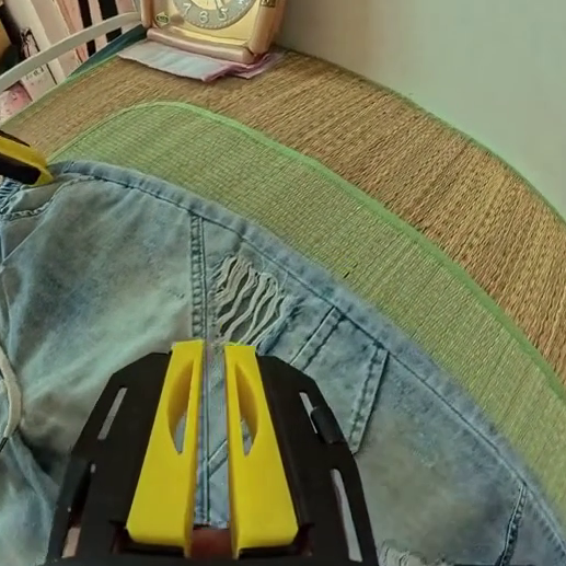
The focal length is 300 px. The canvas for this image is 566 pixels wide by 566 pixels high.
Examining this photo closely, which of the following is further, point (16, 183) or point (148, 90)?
point (148, 90)

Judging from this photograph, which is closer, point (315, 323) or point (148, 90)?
point (315, 323)

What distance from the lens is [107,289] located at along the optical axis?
186 millimetres

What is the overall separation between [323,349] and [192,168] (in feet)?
0.61

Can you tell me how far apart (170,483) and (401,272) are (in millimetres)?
202

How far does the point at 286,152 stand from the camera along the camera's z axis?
267mm

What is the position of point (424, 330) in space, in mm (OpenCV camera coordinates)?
(96, 27, 198)

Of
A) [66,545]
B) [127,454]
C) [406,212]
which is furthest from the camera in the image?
[406,212]

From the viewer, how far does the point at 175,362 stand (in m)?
0.09

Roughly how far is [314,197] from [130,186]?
0.15 metres

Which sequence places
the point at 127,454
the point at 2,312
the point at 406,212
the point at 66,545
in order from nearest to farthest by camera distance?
the point at 66,545 → the point at 127,454 → the point at 2,312 → the point at 406,212

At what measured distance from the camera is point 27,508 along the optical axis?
10.8cm

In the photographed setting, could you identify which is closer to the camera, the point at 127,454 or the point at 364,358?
the point at 127,454

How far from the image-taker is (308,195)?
0.24m

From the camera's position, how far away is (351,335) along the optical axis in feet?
0.62

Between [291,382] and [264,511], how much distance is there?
4.4 cm

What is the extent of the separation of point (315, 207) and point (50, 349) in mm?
217

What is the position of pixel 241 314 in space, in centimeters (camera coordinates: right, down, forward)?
(-2.6, 1.9, 18.9)

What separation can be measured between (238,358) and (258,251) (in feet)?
0.39

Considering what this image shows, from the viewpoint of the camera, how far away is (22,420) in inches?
4.93

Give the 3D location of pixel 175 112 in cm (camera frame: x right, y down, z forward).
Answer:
(-10.4, -18.9, 29.8)

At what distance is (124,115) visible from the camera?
0.30m

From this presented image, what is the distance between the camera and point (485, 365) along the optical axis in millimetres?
191
